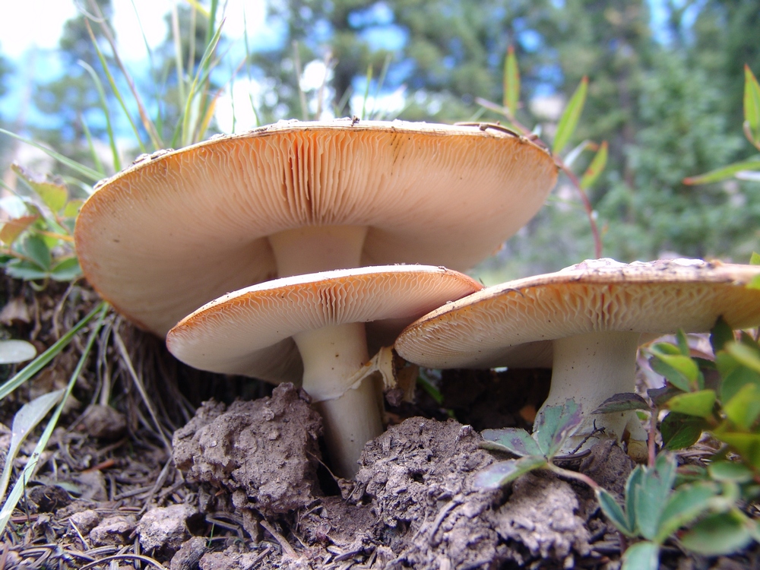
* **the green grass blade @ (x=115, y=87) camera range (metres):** 0.180
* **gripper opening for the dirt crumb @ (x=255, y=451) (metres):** 0.035
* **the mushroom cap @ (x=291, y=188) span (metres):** 0.127
